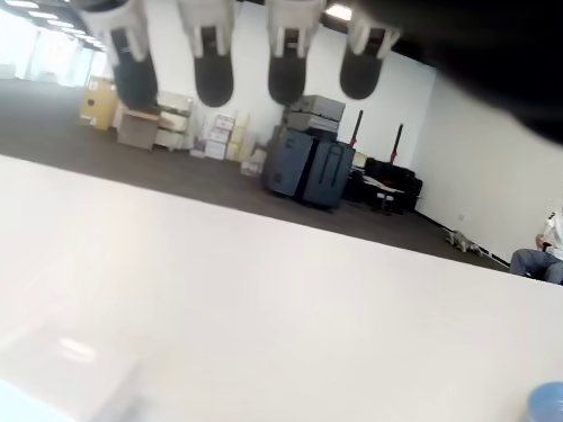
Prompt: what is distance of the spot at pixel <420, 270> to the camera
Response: 68 cm

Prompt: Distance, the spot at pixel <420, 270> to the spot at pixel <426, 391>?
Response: 39 cm

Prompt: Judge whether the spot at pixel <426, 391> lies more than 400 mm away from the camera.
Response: no

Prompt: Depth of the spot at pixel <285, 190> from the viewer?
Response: 519 cm

